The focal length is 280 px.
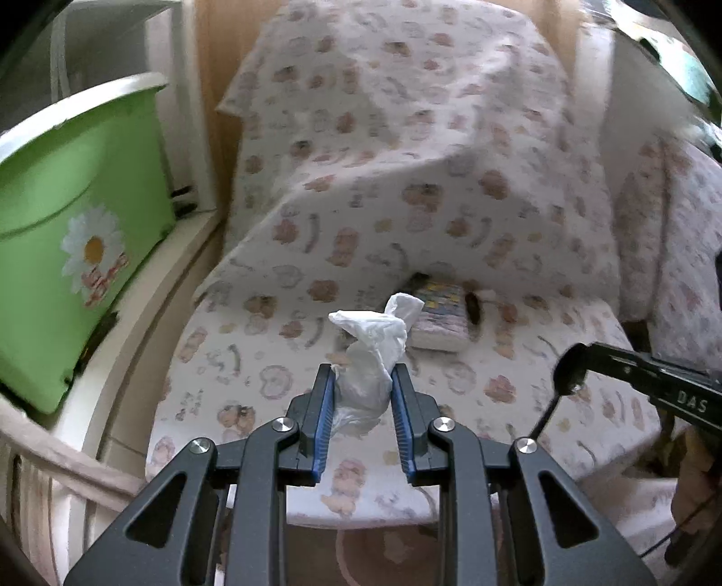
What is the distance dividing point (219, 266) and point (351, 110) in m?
0.242

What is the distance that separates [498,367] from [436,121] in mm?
266

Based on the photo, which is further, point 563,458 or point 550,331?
point 550,331

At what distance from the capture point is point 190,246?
36.7 cm

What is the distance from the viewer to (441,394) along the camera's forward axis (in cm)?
22.8

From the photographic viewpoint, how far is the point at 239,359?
0.824 ft

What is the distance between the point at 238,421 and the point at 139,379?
7.03 inches

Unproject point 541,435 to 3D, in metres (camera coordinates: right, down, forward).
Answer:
(0.165, 0.122, 0.189)

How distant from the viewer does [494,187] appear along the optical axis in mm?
224

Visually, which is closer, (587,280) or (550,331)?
(550,331)

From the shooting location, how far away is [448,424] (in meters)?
0.077

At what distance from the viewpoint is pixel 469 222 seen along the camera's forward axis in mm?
251

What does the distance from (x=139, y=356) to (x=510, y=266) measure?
46.3cm

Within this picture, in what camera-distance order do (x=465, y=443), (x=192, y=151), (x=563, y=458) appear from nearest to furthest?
1. (x=465, y=443)
2. (x=563, y=458)
3. (x=192, y=151)

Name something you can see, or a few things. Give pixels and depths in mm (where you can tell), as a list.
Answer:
- crumpled white tissue (372, 352): 115 mm
- bin (68, 226)
- sheet (451, 180): 223 mm
- white ledge (149, 289): 295 mm

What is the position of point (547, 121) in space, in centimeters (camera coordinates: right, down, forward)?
(23.6, -22.5, 23.3)

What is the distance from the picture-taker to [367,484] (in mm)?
174

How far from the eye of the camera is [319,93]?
292mm
